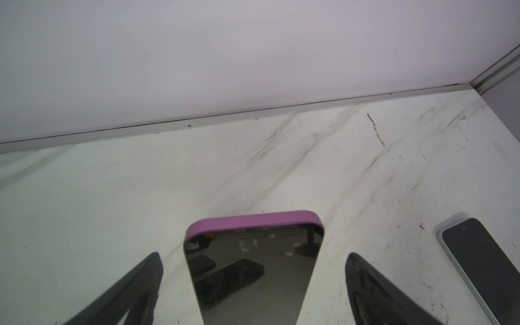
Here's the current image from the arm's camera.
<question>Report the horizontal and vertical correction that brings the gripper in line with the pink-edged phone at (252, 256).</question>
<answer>Left: 2mm, up: 5mm.</answer>
